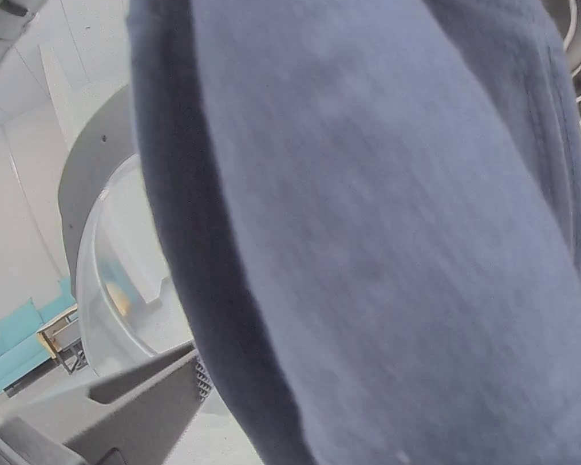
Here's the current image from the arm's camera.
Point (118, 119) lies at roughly 308 millimetres from the camera.
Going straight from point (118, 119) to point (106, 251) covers 159 millimetres.
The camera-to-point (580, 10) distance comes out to 188 millimetres.
